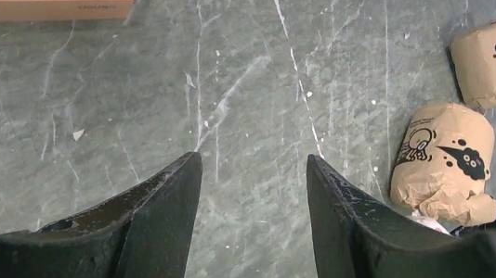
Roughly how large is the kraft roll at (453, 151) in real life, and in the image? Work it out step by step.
Real size ≈ 14.8 cm
Opposite edges: (439, 217), (463, 106)
Apparent size = sqrt((463 - 439)^2 + (217 - 106)^2) = 114 px
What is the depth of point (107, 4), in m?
0.328
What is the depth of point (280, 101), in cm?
44.0
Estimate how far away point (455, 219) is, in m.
0.428
